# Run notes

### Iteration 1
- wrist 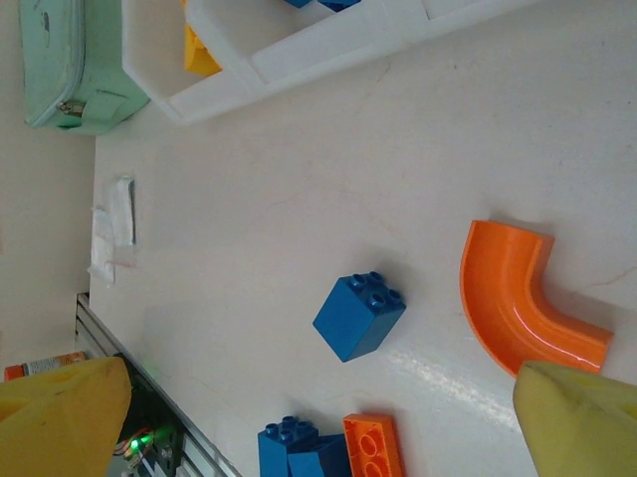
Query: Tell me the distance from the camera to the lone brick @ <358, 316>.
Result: 21.5 centimetres.
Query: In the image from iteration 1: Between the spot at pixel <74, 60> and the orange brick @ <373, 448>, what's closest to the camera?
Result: The orange brick @ <373, 448> is in front.
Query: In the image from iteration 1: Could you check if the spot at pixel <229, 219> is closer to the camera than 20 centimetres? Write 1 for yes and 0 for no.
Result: 0

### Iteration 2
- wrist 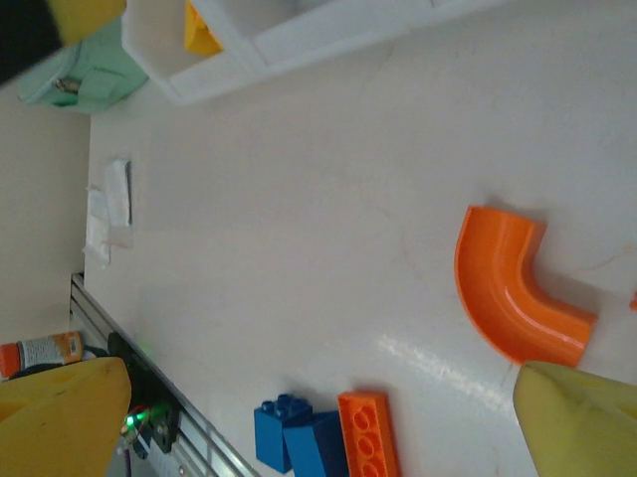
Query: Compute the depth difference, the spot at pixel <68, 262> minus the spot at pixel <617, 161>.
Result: The spot at pixel <68, 262> is farther by 53.3 centimetres.

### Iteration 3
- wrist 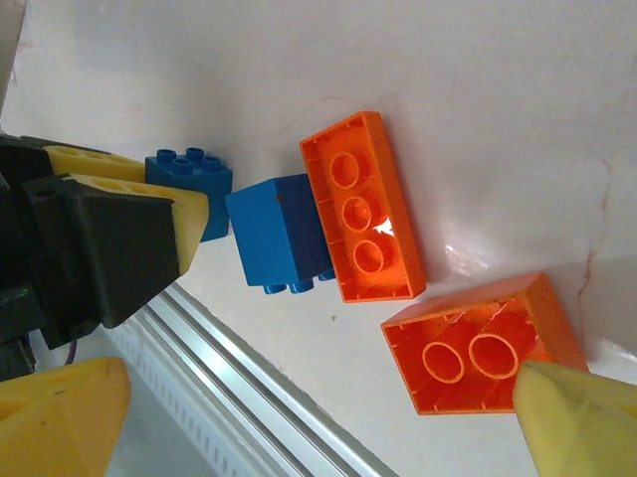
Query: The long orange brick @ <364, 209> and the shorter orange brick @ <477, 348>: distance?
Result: Roughly 5.9 centimetres in a straight line.
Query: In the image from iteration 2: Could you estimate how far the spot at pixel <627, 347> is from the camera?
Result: Roughly 16.2 centimetres from the viewpoint.
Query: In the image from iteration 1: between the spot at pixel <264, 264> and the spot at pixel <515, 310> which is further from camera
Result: It's the spot at pixel <264, 264>.
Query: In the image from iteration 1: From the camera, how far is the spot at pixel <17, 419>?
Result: I'd say 6.4 centimetres.
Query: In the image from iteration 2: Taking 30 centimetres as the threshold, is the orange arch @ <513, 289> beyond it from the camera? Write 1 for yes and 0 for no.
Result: 0
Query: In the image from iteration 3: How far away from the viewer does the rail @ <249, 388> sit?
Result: I'd estimate 23.9 centimetres.
